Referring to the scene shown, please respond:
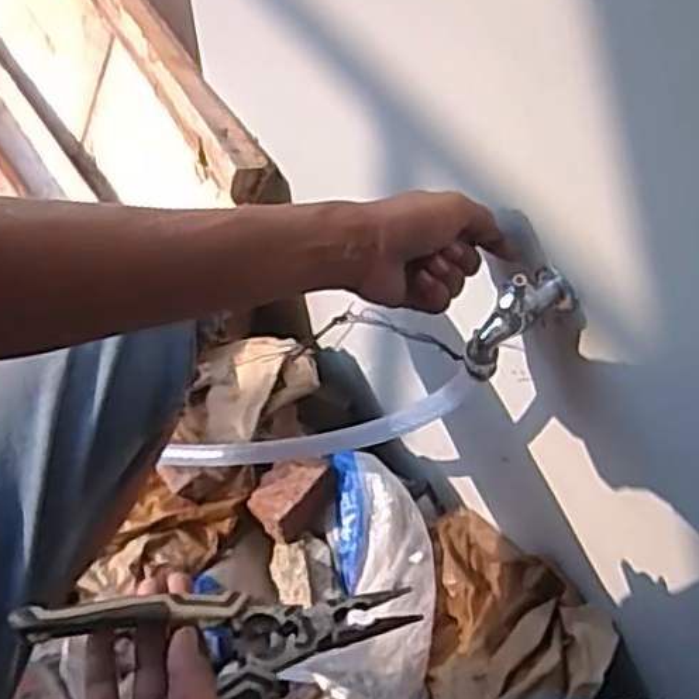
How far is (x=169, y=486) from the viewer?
0.891m

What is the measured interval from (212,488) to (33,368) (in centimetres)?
41.4

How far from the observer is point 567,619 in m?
0.814

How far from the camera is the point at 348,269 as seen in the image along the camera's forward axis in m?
0.503

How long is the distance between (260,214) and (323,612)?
0.231 meters

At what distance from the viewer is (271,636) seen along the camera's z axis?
49.4cm

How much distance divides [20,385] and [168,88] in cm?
51.4

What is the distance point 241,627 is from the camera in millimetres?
487

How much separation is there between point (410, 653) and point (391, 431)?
0.983ft

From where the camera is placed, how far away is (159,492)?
922mm

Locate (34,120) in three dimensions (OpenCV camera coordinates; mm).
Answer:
(-460, -339, 1250)

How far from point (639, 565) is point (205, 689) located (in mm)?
396

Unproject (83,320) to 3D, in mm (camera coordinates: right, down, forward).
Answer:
(-133, -16, 434)

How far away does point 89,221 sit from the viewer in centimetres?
42.1

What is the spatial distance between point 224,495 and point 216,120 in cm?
40.5

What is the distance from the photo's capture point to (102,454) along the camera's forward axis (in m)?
0.545

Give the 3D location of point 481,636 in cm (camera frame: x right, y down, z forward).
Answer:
(13.3, 28.2, 85.8)

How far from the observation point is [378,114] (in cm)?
69.8
